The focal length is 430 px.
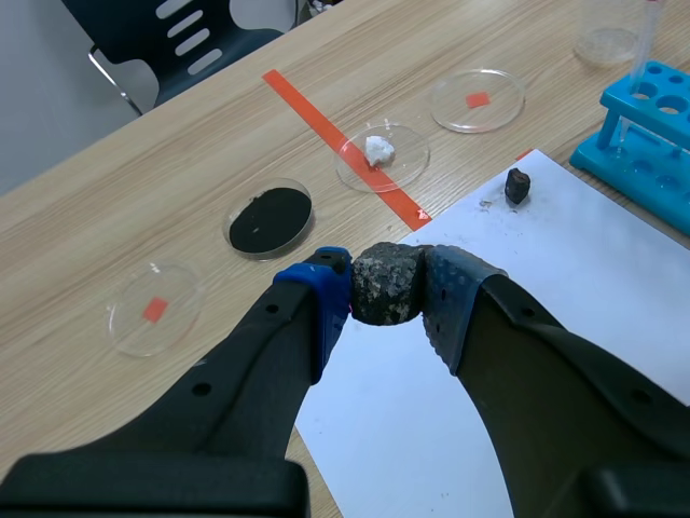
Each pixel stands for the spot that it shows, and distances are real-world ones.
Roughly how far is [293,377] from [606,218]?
0.311 metres

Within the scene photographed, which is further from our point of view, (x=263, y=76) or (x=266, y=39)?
(x=266, y=39)

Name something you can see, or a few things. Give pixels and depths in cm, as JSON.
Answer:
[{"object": "mineral", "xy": [383, 278], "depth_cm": 13.5}, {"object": "white paper sheet", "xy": [561, 271], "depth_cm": 31.2}]

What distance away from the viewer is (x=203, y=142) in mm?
493

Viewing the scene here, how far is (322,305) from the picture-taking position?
118 millimetres

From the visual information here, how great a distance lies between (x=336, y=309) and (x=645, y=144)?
337 millimetres

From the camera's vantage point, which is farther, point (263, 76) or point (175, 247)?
point (263, 76)

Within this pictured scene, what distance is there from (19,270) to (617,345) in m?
0.555

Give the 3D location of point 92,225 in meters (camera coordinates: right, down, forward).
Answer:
(-0.280, -0.046, 0.459)

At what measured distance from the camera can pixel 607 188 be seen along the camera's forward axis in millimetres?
341

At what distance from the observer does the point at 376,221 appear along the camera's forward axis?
37.4 cm

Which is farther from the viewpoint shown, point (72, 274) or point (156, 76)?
point (156, 76)

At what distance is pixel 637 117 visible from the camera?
0.938 ft

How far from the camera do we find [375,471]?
269 mm

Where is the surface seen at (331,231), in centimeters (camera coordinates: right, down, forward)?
(-1.5, -3.2, 38.1)

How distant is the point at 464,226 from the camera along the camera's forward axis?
0.352 metres

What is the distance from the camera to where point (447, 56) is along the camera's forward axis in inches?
18.73

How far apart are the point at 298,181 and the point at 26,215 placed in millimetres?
338
